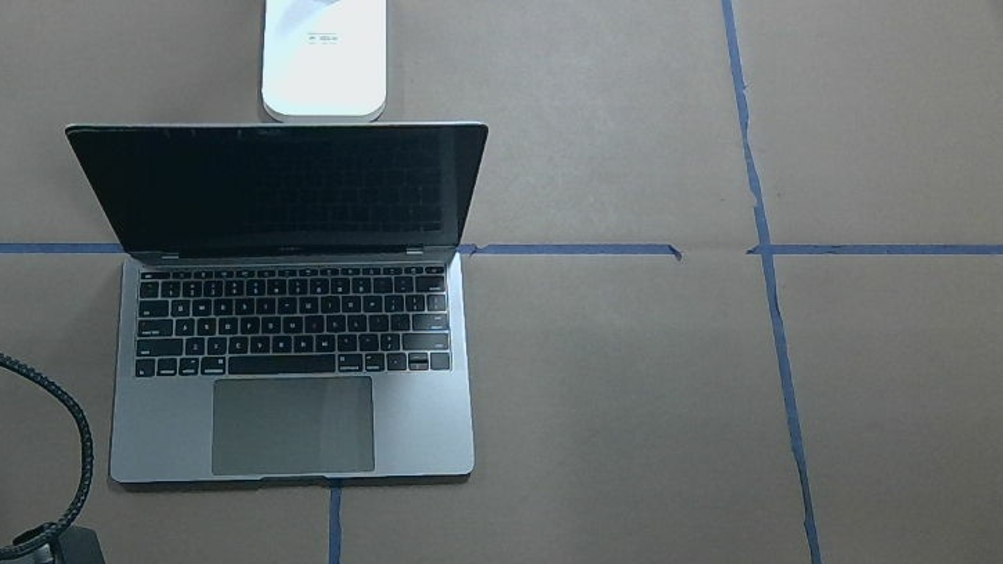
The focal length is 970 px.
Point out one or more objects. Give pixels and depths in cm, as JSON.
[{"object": "white desk lamp", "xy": [324, 28], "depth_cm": 96.1}]
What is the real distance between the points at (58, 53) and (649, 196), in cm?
60.2
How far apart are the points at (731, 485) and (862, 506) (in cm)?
11.2
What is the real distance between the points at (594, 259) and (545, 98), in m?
0.182
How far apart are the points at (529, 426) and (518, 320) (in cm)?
10.1
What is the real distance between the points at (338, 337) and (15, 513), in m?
0.309
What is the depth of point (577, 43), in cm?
98.5
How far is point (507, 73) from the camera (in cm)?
97.1
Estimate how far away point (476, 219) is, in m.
0.908
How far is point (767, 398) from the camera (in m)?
0.851
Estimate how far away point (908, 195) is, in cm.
92.6
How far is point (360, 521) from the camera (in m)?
0.808
